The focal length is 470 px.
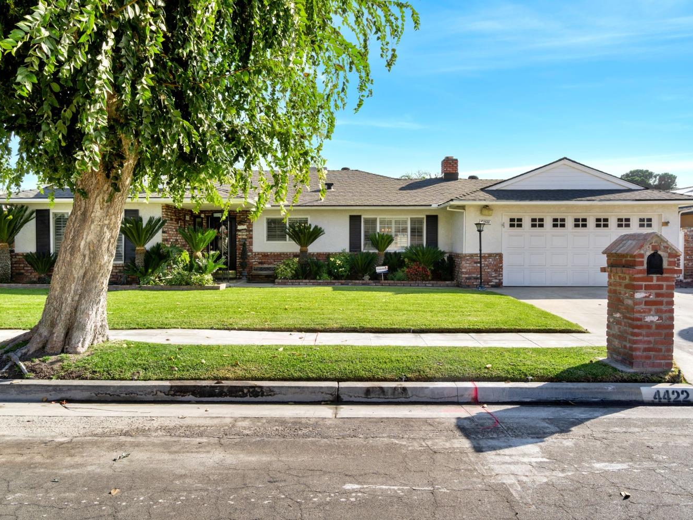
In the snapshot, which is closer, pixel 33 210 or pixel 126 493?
pixel 126 493

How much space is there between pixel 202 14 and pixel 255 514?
4.75m

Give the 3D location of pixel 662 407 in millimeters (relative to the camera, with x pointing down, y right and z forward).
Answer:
(1649, 3519, 5356)

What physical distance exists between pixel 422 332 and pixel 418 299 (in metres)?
3.47

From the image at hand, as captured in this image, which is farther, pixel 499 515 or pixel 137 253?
pixel 137 253

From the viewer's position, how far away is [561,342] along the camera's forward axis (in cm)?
759

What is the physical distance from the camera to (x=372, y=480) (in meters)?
3.51

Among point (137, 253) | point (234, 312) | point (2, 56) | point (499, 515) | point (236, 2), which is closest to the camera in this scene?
point (499, 515)

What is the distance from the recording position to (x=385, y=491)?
3.33 m

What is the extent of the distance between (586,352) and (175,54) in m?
6.73

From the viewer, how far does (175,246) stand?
52.3ft

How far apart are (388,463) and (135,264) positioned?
45.7 ft

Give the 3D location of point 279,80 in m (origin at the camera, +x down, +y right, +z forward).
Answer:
(-2.48, -0.93, 6.54)

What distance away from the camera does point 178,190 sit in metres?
7.85

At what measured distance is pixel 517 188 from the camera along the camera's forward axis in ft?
55.1

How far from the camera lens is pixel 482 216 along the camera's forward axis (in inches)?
622

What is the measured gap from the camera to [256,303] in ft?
36.5

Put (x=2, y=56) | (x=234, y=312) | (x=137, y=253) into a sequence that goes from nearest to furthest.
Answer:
(x=2, y=56), (x=234, y=312), (x=137, y=253)

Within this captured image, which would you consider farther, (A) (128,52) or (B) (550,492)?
(A) (128,52)

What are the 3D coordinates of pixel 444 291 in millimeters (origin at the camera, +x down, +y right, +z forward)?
(911, 2845, 13888)

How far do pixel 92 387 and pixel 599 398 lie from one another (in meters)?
5.88

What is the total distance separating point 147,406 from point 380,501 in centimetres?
325

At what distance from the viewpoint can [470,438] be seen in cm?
435
